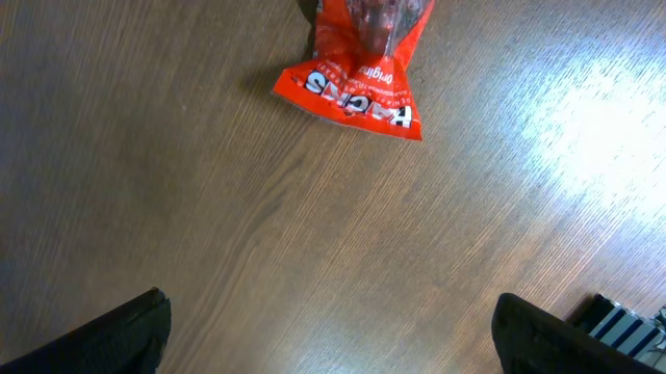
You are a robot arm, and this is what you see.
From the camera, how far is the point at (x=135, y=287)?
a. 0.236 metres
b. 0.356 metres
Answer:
b.
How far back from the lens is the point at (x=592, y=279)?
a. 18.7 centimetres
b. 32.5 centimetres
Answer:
b.
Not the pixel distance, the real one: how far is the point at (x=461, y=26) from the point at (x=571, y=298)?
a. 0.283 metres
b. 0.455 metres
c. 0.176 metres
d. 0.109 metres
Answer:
a.
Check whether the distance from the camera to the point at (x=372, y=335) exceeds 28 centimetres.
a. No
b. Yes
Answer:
b.
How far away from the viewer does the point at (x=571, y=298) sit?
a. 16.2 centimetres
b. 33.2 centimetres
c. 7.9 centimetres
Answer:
b.
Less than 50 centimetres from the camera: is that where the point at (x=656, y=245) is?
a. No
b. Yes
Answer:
b.
